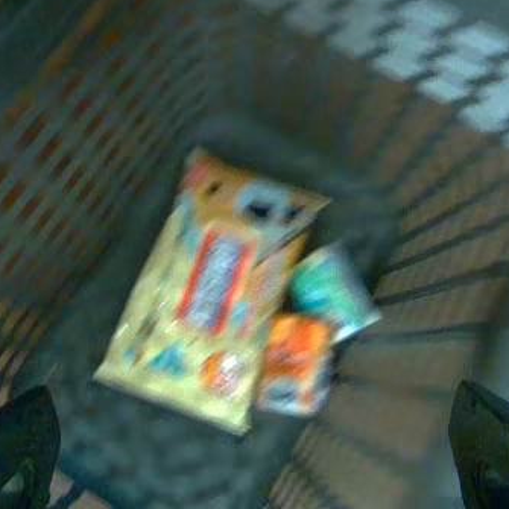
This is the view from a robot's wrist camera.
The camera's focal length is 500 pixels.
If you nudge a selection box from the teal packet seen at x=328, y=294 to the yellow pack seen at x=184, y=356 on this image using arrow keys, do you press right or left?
Left
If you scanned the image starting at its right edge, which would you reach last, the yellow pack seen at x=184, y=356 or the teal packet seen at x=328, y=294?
The yellow pack
